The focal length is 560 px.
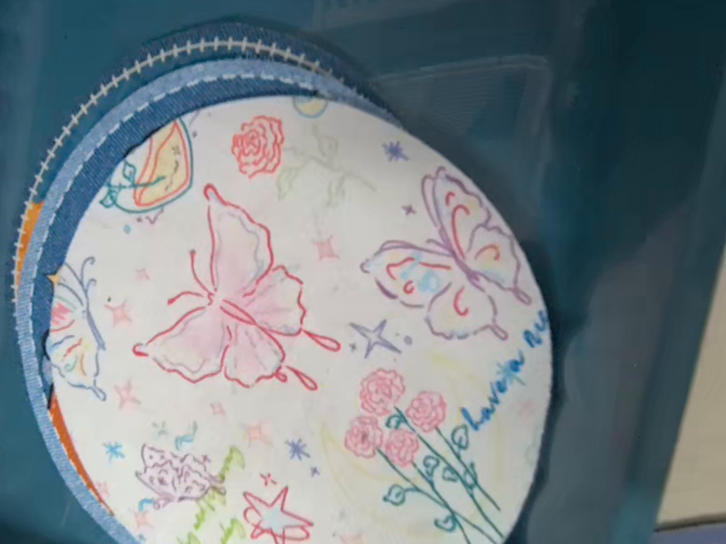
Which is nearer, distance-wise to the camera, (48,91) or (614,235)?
(614,235)

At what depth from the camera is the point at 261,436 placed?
19.8 centimetres

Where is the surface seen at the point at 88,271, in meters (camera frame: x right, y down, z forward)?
(-0.108, -0.001, 0.206)

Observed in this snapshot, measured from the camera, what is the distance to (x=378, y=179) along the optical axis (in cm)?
19.8

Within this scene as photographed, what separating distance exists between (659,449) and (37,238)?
8.66 inches

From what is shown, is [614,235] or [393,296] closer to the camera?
[614,235]

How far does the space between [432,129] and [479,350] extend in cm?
7.1

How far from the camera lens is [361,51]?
0.676 ft

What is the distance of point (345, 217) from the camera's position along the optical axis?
199mm

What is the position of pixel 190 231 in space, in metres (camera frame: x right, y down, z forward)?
(-0.065, -0.014, 0.203)

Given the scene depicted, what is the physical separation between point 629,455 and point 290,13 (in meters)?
0.17

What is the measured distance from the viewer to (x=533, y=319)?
185mm

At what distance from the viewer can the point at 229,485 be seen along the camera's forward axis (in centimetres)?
19.8

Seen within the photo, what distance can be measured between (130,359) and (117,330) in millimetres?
12

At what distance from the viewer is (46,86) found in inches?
8.64

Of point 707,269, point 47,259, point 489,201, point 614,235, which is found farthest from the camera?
point 47,259

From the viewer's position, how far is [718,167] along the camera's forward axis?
0.13 m
